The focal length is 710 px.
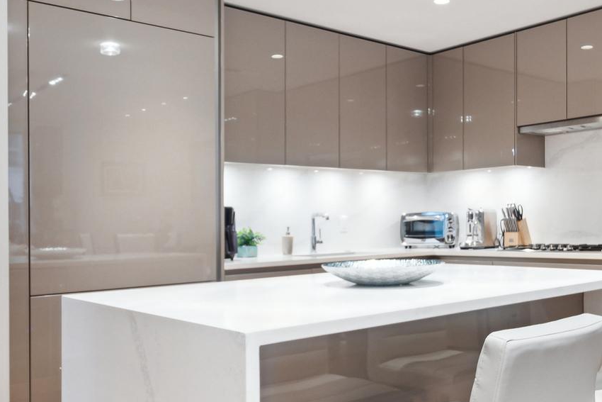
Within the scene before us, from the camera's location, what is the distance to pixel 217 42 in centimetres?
388

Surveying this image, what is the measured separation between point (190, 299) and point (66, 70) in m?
1.81

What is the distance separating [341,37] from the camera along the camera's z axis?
16.0 feet

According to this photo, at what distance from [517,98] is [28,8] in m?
3.13

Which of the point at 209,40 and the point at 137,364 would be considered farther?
the point at 209,40

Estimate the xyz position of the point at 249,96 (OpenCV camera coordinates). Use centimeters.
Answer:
(-31, -64, 435)

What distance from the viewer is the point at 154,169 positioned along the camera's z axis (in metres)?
3.59

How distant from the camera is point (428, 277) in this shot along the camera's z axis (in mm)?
2374

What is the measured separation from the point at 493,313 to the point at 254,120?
7.88 feet

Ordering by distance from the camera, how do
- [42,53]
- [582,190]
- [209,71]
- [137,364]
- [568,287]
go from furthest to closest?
[582,190] > [209,71] > [42,53] > [568,287] > [137,364]

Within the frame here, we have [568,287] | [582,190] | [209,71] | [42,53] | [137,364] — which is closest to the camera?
[137,364]

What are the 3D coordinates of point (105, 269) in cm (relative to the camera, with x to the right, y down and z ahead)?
(-92, 32, 342)

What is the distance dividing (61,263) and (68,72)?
873 mm

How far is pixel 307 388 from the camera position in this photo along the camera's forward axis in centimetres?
179

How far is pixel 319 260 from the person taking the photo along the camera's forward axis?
175 inches

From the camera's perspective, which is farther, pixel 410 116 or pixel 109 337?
pixel 410 116

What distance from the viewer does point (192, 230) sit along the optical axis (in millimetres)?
3734

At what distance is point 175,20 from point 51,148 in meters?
0.96

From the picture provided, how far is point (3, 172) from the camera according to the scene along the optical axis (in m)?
3.10

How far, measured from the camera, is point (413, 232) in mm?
5414

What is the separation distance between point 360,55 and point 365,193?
107 centimetres

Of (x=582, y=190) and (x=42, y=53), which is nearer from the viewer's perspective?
(x=42, y=53)

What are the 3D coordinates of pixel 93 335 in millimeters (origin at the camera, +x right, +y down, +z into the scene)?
(-555, 360, 1947)
